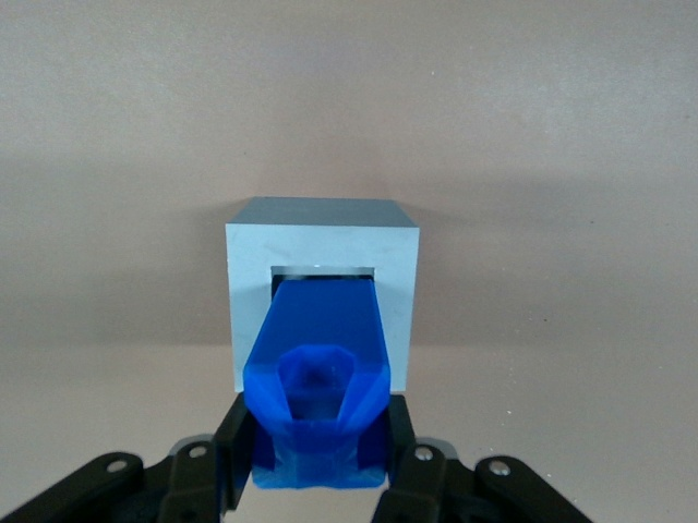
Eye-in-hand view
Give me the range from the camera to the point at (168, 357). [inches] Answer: 12 in.
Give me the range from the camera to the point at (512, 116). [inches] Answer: 10 in.
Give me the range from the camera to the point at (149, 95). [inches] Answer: 10 in.
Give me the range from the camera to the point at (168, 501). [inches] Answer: 3 in.
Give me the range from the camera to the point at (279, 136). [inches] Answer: 10 in.
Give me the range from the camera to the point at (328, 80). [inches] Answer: 10 in.
